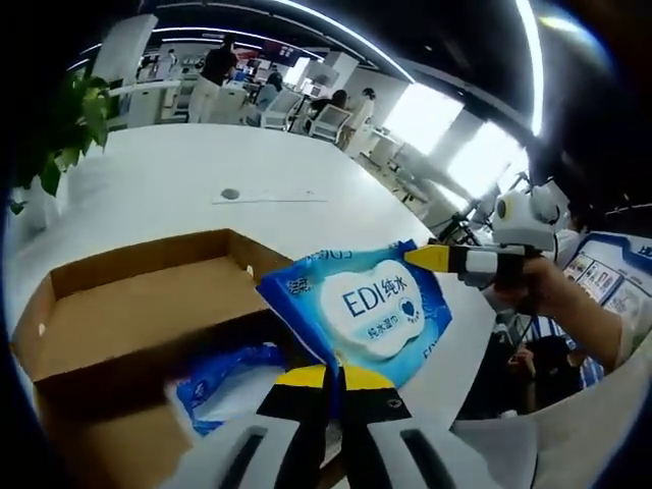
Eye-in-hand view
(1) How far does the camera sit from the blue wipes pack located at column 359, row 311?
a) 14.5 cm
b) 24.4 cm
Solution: a) 14.5 cm
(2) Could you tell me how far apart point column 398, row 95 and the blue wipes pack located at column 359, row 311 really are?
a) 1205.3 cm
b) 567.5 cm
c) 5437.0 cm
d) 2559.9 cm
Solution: b) 567.5 cm
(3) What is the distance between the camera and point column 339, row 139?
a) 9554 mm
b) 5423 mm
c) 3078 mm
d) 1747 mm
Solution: c) 3078 mm
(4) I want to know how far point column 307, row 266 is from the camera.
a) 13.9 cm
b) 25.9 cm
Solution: a) 13.9 cm
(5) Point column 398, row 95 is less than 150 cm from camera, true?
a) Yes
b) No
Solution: b) No
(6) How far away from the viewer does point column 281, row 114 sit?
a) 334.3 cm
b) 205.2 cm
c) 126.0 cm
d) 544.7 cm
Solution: b) 205.2 cm
